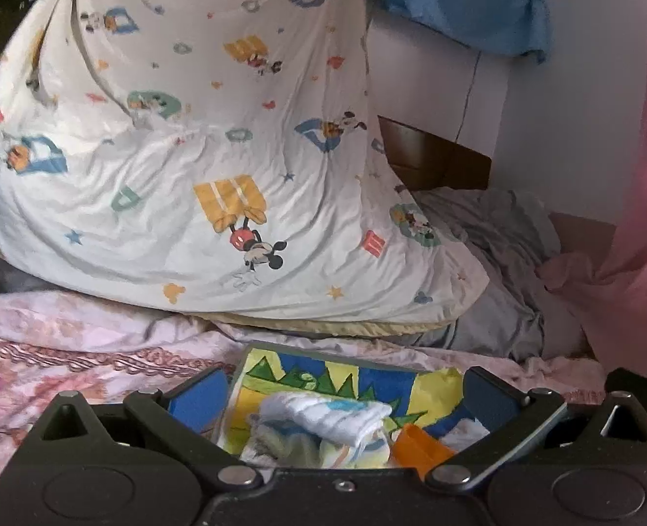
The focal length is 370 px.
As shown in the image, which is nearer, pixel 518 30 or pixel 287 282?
pixel 287 282

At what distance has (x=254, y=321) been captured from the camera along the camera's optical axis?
0.577 m

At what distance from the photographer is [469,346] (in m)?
0.657

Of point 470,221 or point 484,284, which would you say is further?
point 470,221

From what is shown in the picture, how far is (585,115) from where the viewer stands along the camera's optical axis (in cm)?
100.8

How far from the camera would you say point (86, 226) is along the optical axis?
0.466 meters

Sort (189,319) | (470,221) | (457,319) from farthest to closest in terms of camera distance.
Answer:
(470,221), (457,319), (189,319)

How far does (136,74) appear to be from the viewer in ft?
2.287

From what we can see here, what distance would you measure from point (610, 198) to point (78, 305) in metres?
1.391

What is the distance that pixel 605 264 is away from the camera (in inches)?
31.48

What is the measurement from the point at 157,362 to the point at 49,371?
0.164 metres

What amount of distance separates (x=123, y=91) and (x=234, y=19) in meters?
0.436

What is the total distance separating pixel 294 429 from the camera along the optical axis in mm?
349

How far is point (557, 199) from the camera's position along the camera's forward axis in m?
1.135

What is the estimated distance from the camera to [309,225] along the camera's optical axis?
60.3 cm

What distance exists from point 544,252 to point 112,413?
1221mm

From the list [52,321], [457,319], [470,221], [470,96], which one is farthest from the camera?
[470,96]

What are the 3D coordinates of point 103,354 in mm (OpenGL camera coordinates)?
(-317, -126, -444)

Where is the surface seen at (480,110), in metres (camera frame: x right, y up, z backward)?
(0.684, 0.684, -1.415)

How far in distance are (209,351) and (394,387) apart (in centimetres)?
30.0

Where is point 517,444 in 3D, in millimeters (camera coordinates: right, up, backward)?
(41, -38, -63)

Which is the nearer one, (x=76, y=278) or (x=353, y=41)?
(x=76, y=278)

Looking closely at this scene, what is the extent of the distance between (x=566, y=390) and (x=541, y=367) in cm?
8.1
